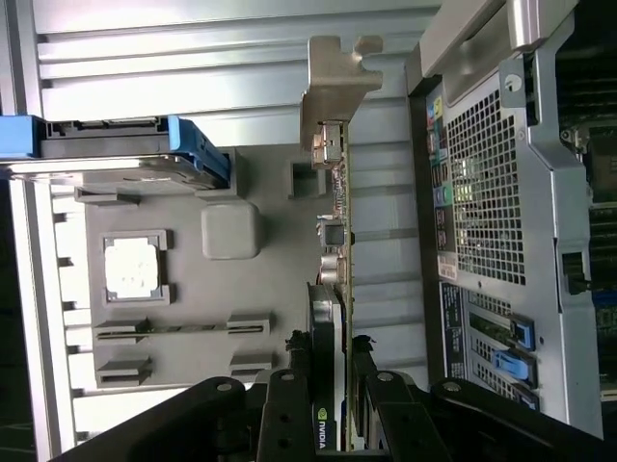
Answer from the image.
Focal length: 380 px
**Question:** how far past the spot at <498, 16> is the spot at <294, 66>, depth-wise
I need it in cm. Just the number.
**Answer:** 14.0

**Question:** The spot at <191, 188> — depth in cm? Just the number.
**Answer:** 28.7

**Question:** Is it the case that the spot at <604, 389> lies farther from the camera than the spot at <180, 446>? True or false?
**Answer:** True

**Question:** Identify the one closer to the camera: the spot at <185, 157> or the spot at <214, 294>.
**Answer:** spot at <185, 157>

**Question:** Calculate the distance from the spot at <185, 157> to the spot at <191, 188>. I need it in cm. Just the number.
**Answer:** 9.7

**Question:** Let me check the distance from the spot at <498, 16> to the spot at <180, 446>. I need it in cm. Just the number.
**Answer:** 23.7

